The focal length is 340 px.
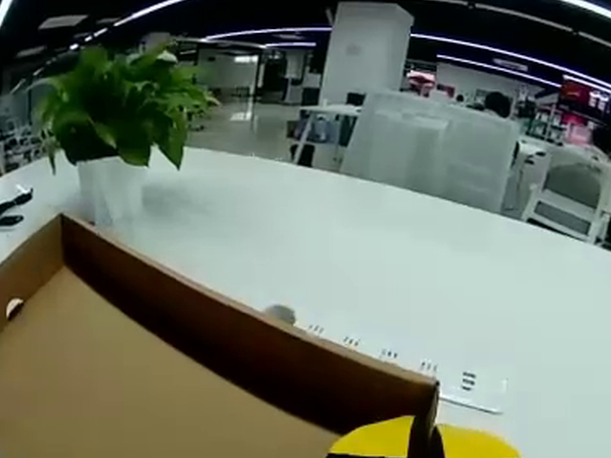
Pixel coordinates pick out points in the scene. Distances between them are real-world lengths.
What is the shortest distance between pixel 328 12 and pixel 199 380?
5.605 m

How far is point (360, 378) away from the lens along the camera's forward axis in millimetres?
121

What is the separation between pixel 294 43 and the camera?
503.3 centimetres

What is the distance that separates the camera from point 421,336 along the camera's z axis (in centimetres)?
34.2

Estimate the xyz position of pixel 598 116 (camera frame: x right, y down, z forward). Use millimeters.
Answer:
(2368, -1087, 2016)

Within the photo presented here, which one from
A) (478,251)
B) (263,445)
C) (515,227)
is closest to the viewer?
(263,445)

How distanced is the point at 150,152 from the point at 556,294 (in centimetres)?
71.2

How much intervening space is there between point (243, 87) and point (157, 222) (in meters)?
5.415

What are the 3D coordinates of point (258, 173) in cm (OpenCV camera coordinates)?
(-12.8, -14.4, 88.9)

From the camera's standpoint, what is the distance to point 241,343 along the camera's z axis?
0.150 meters

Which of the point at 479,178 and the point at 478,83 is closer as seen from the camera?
the point at 479,178

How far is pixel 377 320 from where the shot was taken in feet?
1.206

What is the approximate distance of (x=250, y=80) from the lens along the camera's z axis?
210.56 inches

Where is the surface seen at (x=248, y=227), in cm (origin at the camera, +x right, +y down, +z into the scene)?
(-9.9, -0.4, 58.7)

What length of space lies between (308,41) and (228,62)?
4.643 feet

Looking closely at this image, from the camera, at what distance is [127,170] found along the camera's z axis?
57.6cm

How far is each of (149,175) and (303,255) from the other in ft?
2.021

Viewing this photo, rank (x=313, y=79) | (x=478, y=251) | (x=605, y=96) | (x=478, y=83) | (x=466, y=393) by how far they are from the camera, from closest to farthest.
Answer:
(x=466, y=393) → (x=478, y=251) → (x=605, y=96) → (x=478, y=83) → (x=313, y=79)

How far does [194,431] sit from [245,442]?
2.4 cm

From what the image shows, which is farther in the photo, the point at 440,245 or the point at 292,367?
the point at 440,245

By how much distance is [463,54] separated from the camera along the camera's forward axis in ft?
14.492

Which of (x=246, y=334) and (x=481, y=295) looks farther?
(x=481, y=295)

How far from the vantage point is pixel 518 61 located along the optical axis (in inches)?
158.25
